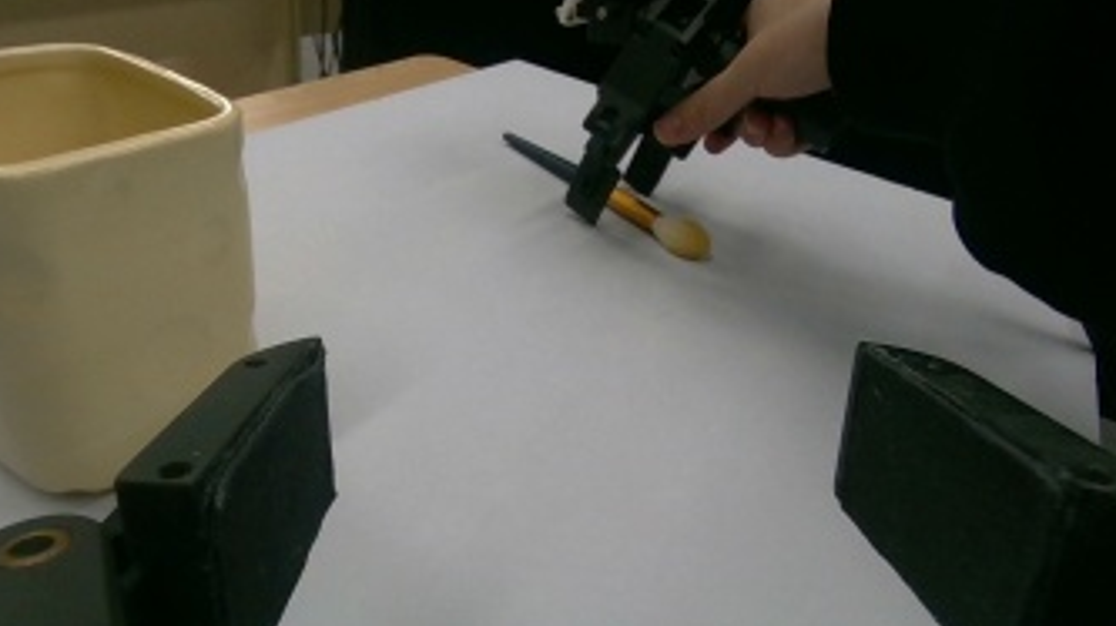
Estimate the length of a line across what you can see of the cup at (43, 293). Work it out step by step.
Physical size ≈ 13.5 cm
Opposite edges: (16, 48), (65, 490)
Apparent size = √((65 − 16)² + (490 − 48)²) = 445 px
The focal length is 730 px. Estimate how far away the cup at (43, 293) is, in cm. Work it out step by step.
Distance from the camera = focal length × physical size / apparent size = 730 × 13.5 / 445 = 22.1 cm
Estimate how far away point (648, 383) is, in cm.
32.3
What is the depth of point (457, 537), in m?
0.24
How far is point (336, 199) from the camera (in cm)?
41.7
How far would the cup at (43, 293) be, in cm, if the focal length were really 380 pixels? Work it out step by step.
Distance from the camera = focal length × physical size / apparent size = 380 × 13.5 / 445 = 11.5 cm
